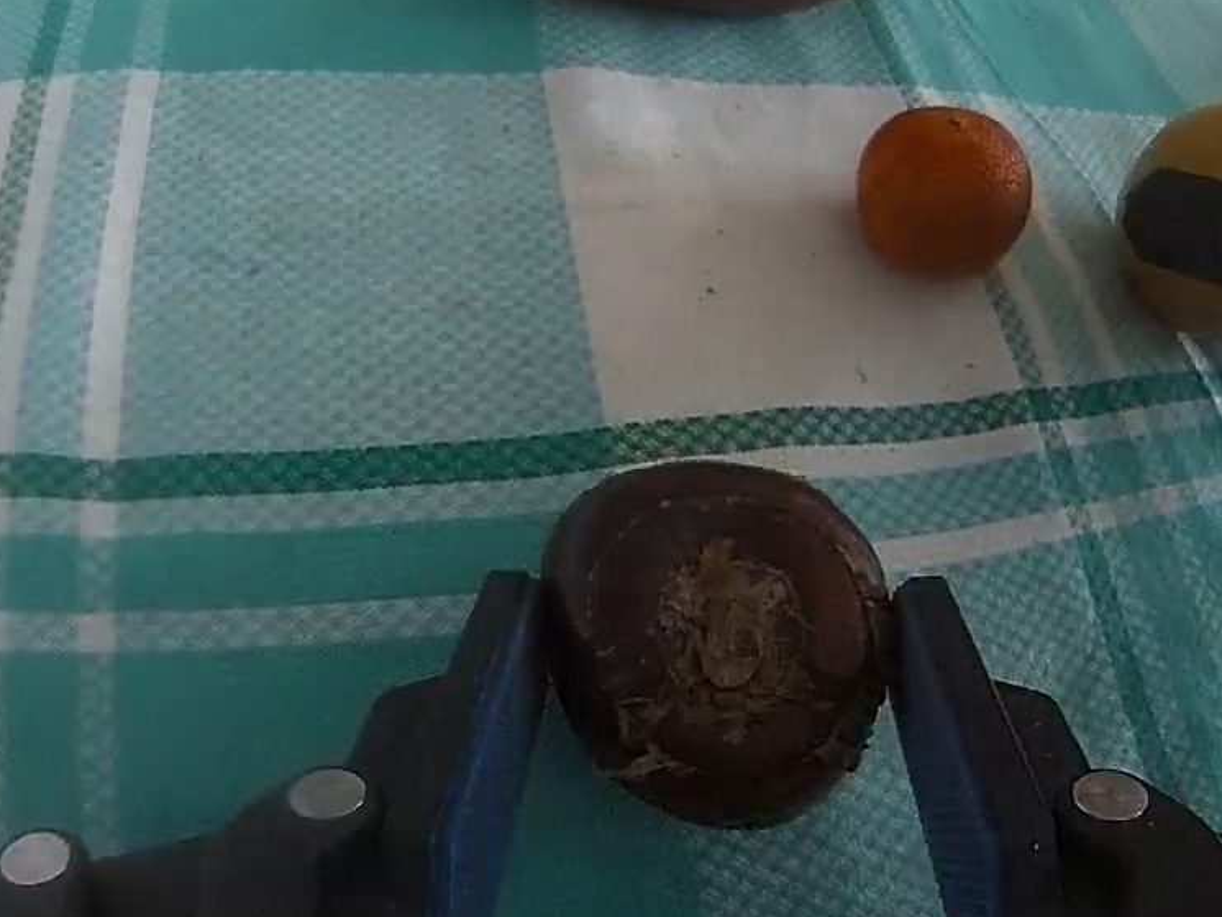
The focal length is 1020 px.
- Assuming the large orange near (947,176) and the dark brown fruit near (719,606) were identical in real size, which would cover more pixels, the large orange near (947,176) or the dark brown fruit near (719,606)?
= the dark brown fruit
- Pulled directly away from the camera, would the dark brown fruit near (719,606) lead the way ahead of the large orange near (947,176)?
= no
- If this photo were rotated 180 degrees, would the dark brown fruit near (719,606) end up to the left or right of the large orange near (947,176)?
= right
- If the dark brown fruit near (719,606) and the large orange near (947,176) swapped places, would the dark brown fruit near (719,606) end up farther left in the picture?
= no
